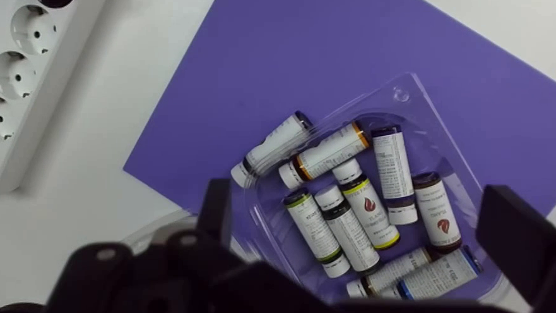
Between the spot at [341, 112] and the white power strip @ [47, 61], the distance is 24 cm.
Between the spot at [315, 144] and the spot at [423, 16], the distance is 13 cm.
Between the spot at [70, 139] and the spot at [272, 232], the distance is 20 cm.
Between the spot at [301, 93] and the spot at [366, 7], the distance is 9 cm.
